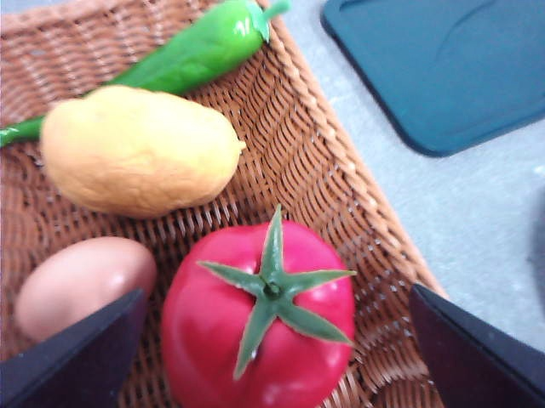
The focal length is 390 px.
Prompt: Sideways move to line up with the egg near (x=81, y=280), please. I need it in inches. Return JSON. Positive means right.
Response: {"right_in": -3.4}

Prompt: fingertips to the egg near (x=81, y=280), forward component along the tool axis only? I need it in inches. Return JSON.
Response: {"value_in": 1.6}

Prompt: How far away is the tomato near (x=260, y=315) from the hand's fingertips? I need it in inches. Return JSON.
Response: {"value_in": 0.6}

